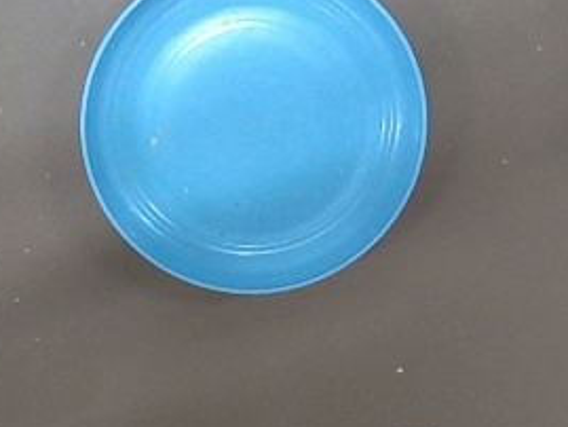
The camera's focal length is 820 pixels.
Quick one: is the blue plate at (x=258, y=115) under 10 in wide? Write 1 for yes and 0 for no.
1

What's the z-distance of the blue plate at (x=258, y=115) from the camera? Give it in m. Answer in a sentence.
The blue plate at (x=258, y=115) is at a depth of 0.482 m.

